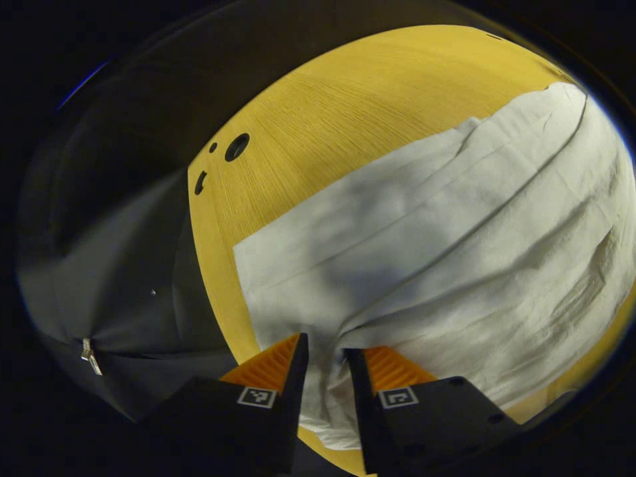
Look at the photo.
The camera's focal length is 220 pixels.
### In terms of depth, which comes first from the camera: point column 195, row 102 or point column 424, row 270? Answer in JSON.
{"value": "point column 424, row 270"}

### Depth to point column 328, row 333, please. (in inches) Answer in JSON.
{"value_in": 5.6}

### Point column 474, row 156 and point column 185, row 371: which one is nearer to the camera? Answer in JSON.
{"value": "point column 474, row 156"}

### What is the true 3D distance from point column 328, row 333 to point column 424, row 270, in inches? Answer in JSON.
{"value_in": 3.4}

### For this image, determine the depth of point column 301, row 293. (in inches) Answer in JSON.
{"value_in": 6.4}

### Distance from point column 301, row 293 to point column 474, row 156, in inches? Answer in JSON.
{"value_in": 7.1}

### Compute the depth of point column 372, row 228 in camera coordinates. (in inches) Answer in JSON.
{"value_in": 5.8}

